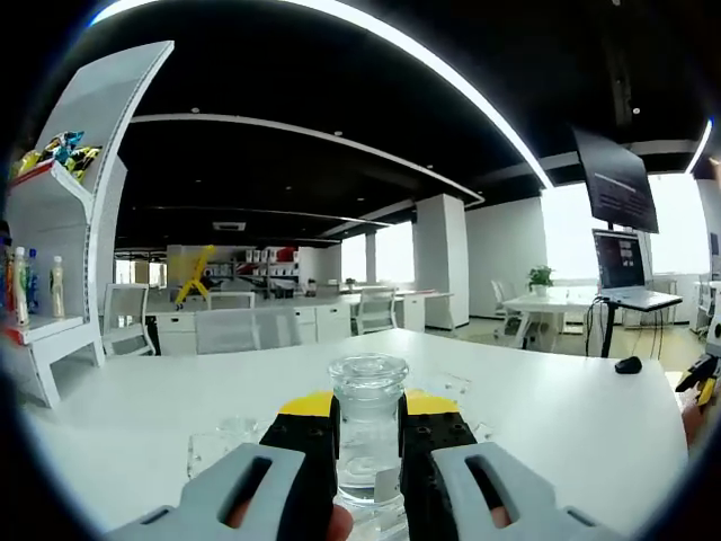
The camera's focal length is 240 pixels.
**Determine whether pixel (448,268) is positioned at a distance of less than 1.9 m from the camera. Yes or no?**
no

**Give the depth of pixel (407,402) relative to the camera. Tell me briefly.**
The scene depth at pixel (407,402) is 0.09 m.

**Okay, pixel (500,214) versus pixel (187,316): which one's closer to the camera? Answer in a sentence.**
Of pixel (500,214) and pixel (187,316), the shallower in depth is pixel (187,316).

